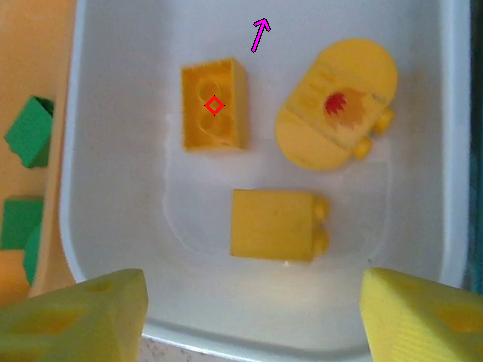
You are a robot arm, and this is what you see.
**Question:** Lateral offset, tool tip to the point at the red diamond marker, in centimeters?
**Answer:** 1.9 cm left

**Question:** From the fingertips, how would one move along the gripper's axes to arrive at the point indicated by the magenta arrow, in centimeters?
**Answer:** 0.8 cm right, 5.4 cm up, 14.4 cm forward

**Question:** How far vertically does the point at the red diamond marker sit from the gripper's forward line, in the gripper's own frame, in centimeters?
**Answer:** 1.6 cm up

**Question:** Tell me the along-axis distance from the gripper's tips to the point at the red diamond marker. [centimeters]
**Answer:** 10.6 cm

